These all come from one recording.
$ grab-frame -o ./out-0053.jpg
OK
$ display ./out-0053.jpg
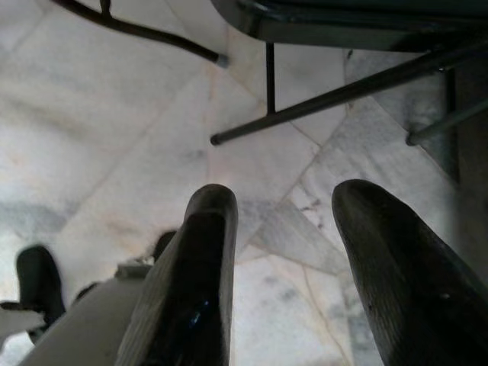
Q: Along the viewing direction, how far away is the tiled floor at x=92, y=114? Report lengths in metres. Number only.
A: 0.650
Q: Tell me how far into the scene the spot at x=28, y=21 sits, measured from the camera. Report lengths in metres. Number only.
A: 0.652
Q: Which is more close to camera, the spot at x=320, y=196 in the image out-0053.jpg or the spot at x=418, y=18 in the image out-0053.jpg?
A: spot at x=418, y=18 in the image out-0053.jpg
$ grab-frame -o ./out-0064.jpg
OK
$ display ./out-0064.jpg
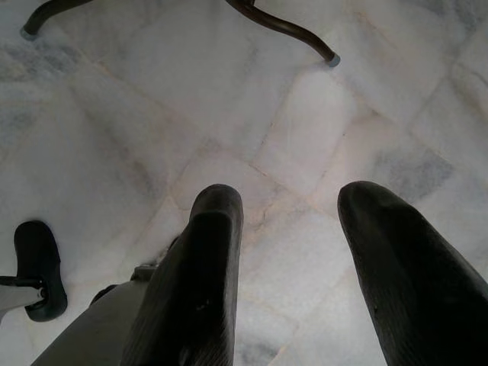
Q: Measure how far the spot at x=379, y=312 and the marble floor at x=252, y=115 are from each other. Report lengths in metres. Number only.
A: 0.596
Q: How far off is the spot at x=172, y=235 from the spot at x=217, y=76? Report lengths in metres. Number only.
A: 0.341
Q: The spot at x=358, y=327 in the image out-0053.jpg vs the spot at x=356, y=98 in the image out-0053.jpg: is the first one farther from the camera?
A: yes
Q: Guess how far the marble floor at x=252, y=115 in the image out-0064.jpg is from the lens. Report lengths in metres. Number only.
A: 0.647
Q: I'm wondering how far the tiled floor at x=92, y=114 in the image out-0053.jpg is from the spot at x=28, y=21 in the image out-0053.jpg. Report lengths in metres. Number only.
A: 0.241
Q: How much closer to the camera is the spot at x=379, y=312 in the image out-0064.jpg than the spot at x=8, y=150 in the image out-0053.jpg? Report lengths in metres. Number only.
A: 0.564
